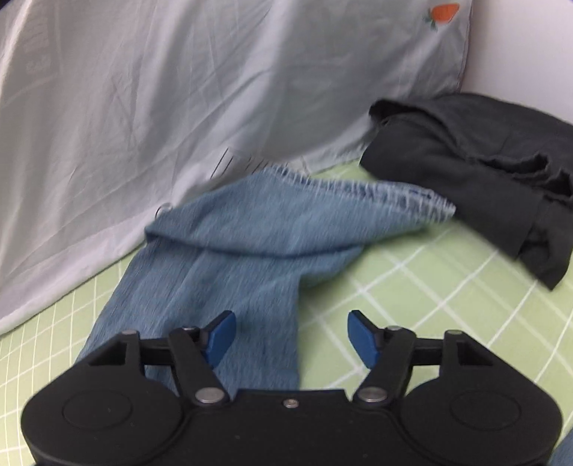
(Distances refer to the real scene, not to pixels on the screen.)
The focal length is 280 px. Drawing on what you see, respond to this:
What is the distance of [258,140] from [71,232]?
0.262 m

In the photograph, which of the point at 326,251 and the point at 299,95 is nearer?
the point at 326,251

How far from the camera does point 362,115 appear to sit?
0.347 m

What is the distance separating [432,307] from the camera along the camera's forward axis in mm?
171

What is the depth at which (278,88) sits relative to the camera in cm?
27.3

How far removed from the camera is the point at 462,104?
1.089ft

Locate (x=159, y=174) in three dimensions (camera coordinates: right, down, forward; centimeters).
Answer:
(-14.7, -6.9, 29.6)

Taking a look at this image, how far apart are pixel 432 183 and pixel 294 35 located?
0.202 m

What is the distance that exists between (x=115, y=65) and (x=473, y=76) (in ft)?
1.721

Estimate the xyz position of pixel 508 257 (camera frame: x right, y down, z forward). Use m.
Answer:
(0.191, 0.018, 0.182)

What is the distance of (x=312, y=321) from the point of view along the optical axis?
18.4 centimetres

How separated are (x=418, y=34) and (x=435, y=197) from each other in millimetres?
261

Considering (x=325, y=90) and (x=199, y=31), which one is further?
(x=325, y=90)

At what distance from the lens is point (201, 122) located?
276 millimetres

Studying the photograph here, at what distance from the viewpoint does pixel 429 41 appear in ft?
0.948

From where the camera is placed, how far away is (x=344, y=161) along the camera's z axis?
0.339 meters

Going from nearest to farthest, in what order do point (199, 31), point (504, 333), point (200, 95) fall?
point (504, 333) → point (199, 31) → point (200, 95)

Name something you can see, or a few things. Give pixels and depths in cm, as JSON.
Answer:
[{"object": "large pale grey pillow", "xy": [176, 100], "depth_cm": 25.3}, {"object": "crumpled dark grey garment", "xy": [492, 175], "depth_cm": 18.6}]
